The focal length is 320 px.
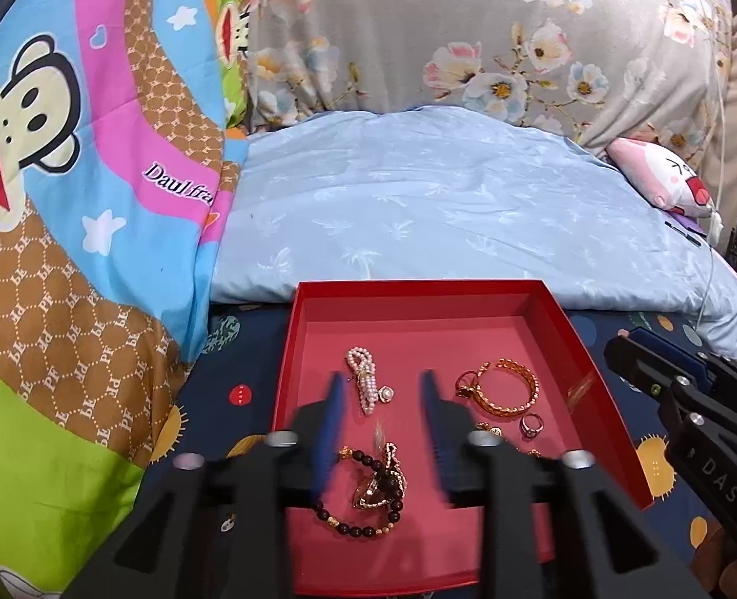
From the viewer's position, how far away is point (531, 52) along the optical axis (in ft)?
2.12

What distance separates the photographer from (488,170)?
579 mm

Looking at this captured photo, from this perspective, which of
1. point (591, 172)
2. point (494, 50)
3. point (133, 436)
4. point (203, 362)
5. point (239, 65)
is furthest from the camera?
point (591, 172)

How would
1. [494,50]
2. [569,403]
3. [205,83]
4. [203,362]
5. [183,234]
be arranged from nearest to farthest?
1. [569,403]
2. [203,362]
3. [183,234]
4. [205,83]
5. [494,50]

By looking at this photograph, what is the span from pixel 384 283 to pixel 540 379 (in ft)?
0.56

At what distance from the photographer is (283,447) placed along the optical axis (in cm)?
7.5

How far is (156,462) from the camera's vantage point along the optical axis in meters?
0.18

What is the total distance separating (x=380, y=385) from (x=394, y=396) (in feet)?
0.05

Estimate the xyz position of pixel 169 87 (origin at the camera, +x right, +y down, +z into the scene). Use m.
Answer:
(-0.339, -0.351, 0.358)

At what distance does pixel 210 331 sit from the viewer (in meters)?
0.30

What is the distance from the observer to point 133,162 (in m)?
0.30

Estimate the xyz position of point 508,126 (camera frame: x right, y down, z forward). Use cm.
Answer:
(45.2, -56.7, 84.4)

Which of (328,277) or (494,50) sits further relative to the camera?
(494,50)

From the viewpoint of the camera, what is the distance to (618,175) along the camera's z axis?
74.5cm

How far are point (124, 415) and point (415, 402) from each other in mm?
238

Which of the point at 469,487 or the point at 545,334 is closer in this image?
the point at 469,487

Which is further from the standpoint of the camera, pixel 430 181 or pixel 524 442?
pixel 430 181

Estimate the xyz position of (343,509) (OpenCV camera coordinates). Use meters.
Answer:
(-0.018, 0.138, 0.174)

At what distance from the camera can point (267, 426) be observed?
220 millimetres

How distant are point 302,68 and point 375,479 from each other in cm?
103.6

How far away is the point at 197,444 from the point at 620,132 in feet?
4.41

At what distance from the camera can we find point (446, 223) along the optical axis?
39.2 centimetres

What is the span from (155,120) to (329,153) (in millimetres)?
366
